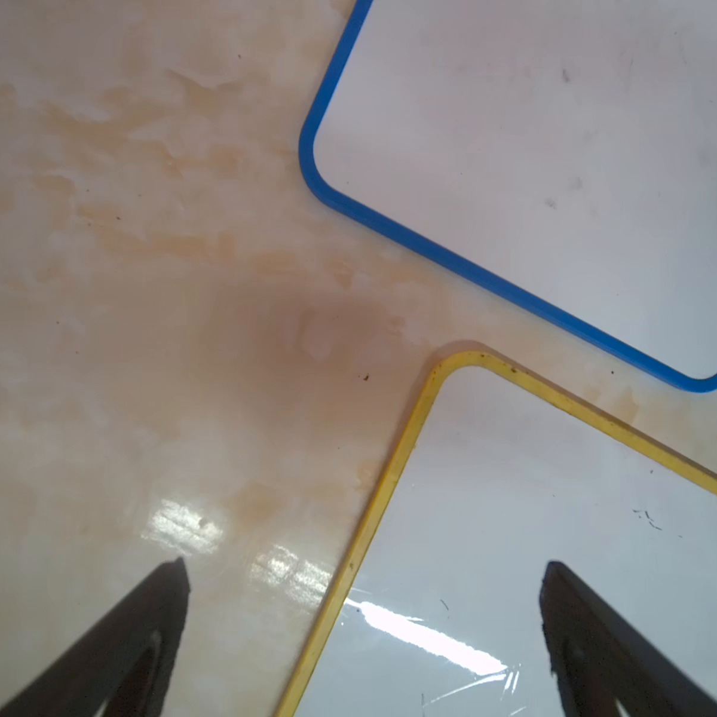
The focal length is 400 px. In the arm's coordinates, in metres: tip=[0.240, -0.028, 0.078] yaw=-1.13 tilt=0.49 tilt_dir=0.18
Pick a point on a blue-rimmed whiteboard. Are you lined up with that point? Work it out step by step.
Blue-rimmed whiteboard: at (581, 147)
Going straight down, the gripper lands at: (343, 487)
Offset right in the image ≈ 0.100 m
Offset up in the image ≈ 0.131 m
Image right, in the arm's axes = (cos(yaw), sin(yaw)) = (cos(-1.13), sin(-1.13)) = (0.427, -0.904)
Image up, in the arm's axes = (-sin(yaw), cos(yaw)) = (0.904, 0.427)
Move = offset right × image right + offset up × image up = 0.100 × (0.427, -0.904) + 0.131 × (0.904, 0.427) = (0.161, -0.034) m
New position = tip + move = (0.240, -0.028) + (0.161, -0.034) = (0.401, -0.062) m
Length of the move = √(0.161² + (-0.034)²) = 0.165 m
Lined up (within 0.02 m)? 0.165 ≥ 0.02, so no
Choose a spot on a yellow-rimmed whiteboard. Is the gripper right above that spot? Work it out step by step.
Yellow-rimmed whiteboard: at (521, 481)
Going straight down, the gripper lands at: (343, 487)
Offset right in the image ≈ 0.076 m
Offset up in the image ≈ -0.001 m
Image right, in the arm's axes = (cos(yaw), sin(yaw)) = (cos(-1.13), sin(-1.13)) = (0.427, -0.904)
Image up, in the arm's axes = (-sin(yaw), cos(yaw)) = (0.904, 0.427)
Move = offset right × image right + offset up × image up = 0.076 × (0.427, -0.904) + (-0.001) × (0.904, 0.427) = (0.032, -0.069) m
New position = tip + move = (0.240, -0.028) + (0.032, -0.069) = (0.272, -0.097) m
Length of the move = √(0.032² + (-0.069)²) = 0.076 m
Lined up (within 0.02 m)? 0.076 ≥ 0.02, so no
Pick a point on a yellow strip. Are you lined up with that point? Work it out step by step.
Yellow strip: at (612, 426)
Going straight down, the gripper lands at: (343, 487)
Offset right in the image ≈ 0.117 m
Offset up in the image ≈ 0.019 m
Image right, in the arm's axes = (cos(yaw), sin(yaw)) = (cos(-1.13), sin(-1.13)) = (0.427, -0.904)
Image up, in the arm's axes = (-sin(yaw), cos(yaw)) = (0.904, 0.427)
Move = offset right × image right + offset up × image up = 0.117 × (0.427, -0.904) + 0.019 × (0.904, 0.427) = (0.067, -0.098) m
New position = tip + move = (0.240, -0.028) + (0.067, -0.098) = (0.307, -0.126) m
Length of the move = √(0.067² + (-0.098)²) = 0.119 m
Lined up (within 0.02 m)? 0.119 ≥ 0.02, so no
